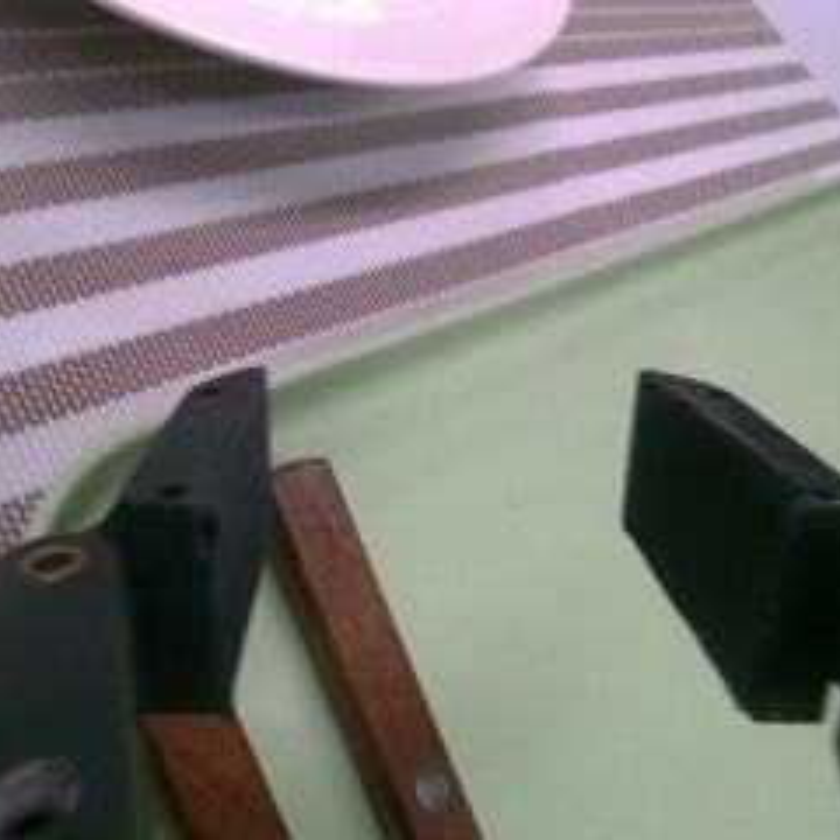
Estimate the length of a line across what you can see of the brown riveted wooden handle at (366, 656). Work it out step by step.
True span ≈ 1.5 cm
Endpoints: (324, 674), (402, 642)
Apparent span = √((402 - 324)² + (674 - 642)²) = 84 px
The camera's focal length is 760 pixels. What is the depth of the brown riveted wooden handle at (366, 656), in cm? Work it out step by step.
Distance = focal length · true span / apparent span = 760 · 1.5 / 84 = 13.6 cm
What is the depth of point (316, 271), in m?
0.183
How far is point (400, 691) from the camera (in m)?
0.132
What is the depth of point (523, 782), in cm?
14.7
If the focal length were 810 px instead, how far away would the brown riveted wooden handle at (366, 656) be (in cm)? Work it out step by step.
Distance = focal length · true span / apparent span = 810 · 1.5 / 84 = 14.5 cm
